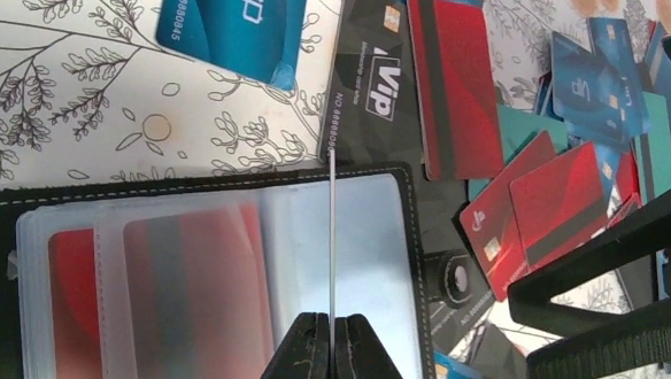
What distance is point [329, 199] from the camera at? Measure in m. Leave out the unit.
0.183

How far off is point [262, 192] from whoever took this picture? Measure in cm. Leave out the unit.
16.9

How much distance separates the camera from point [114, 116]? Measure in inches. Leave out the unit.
5.9

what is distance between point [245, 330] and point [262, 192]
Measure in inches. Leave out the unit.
1.8

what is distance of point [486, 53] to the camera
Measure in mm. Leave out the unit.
256

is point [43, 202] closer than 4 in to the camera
no

